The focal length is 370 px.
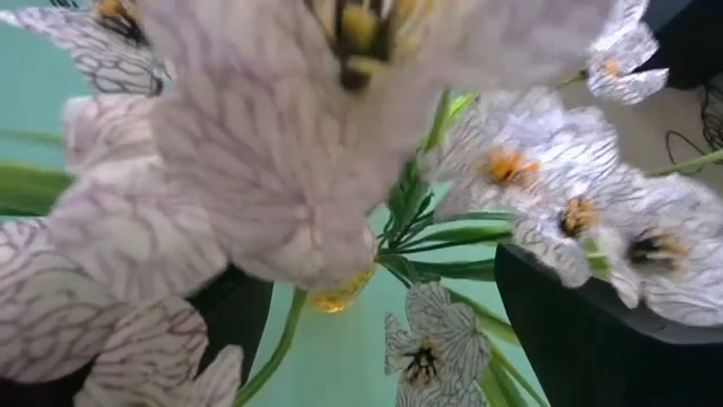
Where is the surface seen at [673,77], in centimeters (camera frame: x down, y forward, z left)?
(-71.1, 209.7, -183.8)

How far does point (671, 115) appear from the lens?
2.061 metres

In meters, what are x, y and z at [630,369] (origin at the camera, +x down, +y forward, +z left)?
(0.028, 0.061, -0.046)

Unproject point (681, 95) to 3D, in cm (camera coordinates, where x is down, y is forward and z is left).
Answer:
(-62.5, 216.3, -194.3)

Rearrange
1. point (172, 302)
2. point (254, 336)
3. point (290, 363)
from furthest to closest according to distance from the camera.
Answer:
point (290, 363) > point (254, 336) > point (172, 302)

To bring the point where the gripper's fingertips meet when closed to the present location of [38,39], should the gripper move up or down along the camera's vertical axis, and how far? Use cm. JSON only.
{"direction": "up", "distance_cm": 18.6}

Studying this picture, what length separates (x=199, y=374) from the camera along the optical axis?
65 millimetres

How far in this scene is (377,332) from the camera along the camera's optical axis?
345 millimetres

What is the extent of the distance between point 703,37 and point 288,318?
8.368 ft

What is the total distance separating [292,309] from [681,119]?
2.645 meters

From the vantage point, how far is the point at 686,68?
203.0 centimetres

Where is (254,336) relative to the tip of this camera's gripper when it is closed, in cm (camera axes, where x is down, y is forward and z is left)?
(1.4, -2.2, 3.5)

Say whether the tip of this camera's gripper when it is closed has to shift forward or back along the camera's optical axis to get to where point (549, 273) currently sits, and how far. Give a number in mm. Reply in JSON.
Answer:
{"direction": "back", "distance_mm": 26}

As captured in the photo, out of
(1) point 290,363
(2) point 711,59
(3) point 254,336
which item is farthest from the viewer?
(2) point 711,59

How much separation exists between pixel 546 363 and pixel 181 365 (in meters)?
0.076

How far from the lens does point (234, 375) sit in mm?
78

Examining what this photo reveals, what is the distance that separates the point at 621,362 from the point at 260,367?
0.997 ft

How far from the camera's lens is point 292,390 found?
12.19 inches

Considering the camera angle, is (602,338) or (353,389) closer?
(602,338)

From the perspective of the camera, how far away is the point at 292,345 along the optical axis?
0.324 metres

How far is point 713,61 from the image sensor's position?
77.75 inches

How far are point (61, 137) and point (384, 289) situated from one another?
1.124ft

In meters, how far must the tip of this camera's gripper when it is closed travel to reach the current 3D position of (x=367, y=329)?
0.257

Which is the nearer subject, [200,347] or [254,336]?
[200,347]

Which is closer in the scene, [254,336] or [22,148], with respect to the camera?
[254,336]

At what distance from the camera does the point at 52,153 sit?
0.336m

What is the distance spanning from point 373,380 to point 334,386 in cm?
3.5
